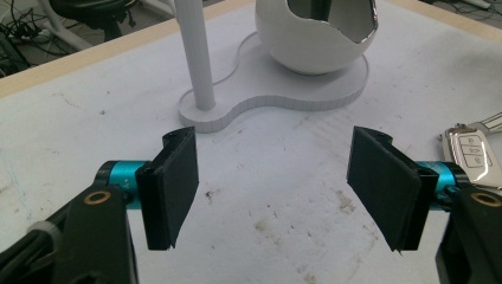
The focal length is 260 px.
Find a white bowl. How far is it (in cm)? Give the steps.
Location: (314, 42)
Opposite edges: (259, 37), (373, 37)
Size in pixels = 373 - 259 = 114 px
Actual size ≈ 11.5 cm
Depth = focal length × actual size / size in pixels = 260 × 11.5 / 114 = 26.2 cm
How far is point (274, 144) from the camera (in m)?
0.255
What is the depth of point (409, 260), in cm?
19.1
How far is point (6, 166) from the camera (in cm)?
22.7
